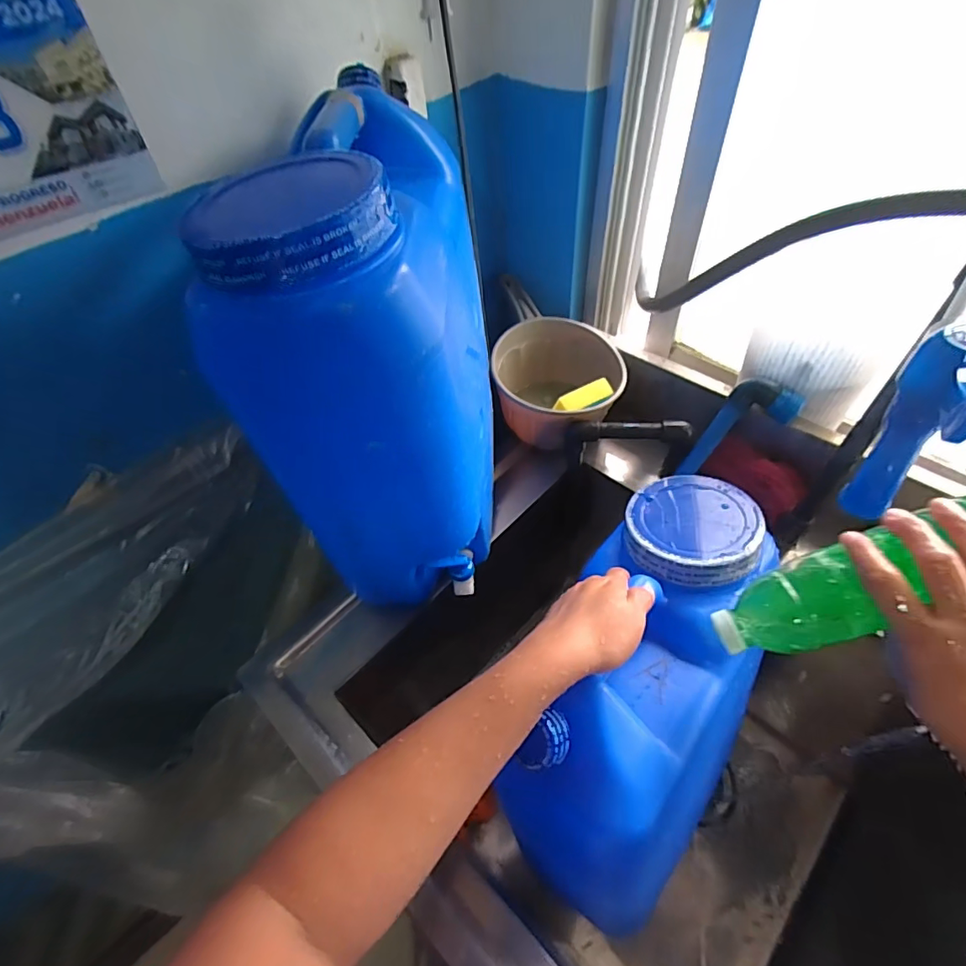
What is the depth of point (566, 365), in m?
0.664
